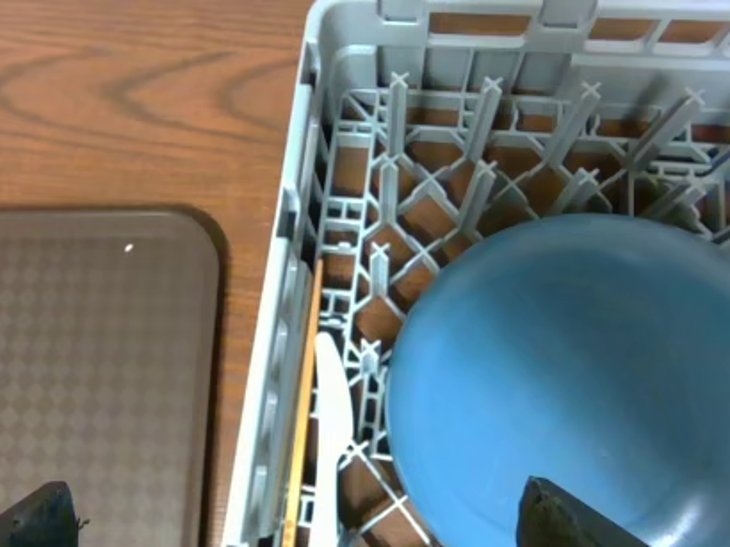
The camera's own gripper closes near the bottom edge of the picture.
how much to nudge the hand left or right for the dark brown serving tray at 63,300
I need it in millimetres. Answer: Left: 177 mm.
Checking alignment with the blue plate at 609,371: does the arm go left or right? Answer: Right.
In gripper-forward terms, how far away is the blue plate at 609,371 from the tips (millimetres)? Answer: ~137 mm.
